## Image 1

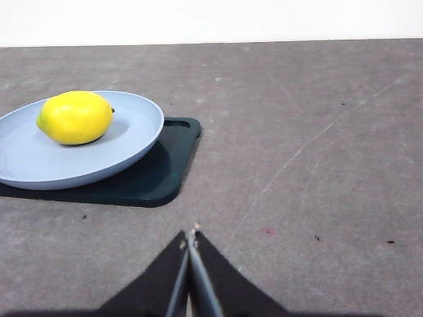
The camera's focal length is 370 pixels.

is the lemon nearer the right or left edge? left
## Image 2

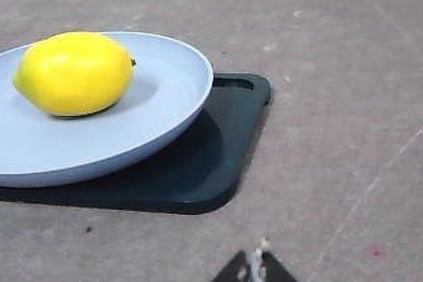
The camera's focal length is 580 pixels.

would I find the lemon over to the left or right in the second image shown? left
